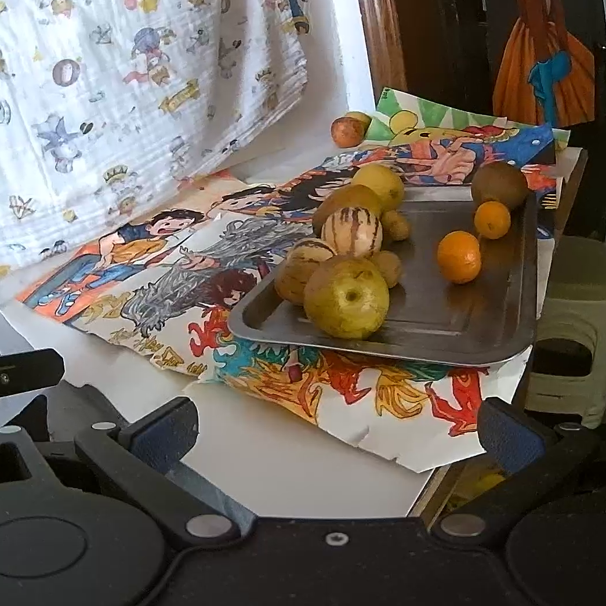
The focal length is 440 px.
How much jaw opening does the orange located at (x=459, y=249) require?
0.032 m

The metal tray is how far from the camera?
0.265 m

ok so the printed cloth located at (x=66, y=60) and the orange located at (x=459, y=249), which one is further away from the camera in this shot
the printed cloth

